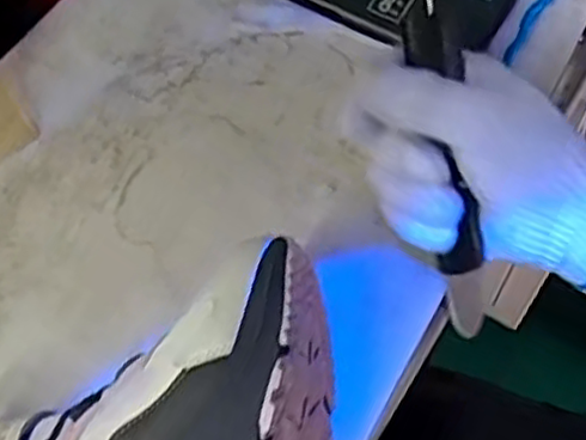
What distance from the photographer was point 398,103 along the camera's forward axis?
0.369 metres

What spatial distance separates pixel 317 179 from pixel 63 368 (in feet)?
0.539

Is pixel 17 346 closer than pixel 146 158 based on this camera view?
Yes

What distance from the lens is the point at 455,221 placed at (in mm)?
384

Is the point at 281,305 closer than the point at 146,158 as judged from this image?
Yes

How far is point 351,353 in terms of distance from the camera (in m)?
0.415

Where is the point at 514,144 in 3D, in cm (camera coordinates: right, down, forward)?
(10.4, -3.6, 37.3)

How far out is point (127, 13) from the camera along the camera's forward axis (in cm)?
51.3

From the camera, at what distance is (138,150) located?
46.9 centimetres

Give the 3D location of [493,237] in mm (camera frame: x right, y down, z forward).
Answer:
(100, 9, 399)

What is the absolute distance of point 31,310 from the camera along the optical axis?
1.403 feet

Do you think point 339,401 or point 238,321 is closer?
point 238,321

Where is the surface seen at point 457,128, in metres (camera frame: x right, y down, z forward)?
(0.076, -0.042, 0.371)

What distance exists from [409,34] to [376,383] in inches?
6.91

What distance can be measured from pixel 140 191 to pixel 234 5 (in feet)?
0.455

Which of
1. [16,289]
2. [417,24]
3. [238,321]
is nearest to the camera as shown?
[238,321]

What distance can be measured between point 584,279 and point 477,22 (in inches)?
7.17

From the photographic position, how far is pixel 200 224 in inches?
17.62

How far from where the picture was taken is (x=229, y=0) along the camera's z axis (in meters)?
0.514

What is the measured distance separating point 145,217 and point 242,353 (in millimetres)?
153

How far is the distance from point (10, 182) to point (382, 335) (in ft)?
0.719

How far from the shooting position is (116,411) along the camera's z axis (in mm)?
326

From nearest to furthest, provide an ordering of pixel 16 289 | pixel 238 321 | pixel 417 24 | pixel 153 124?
1. pixel 238 321
2. pixel 417 24
3. pixel 16 289
4. pixel 153 124
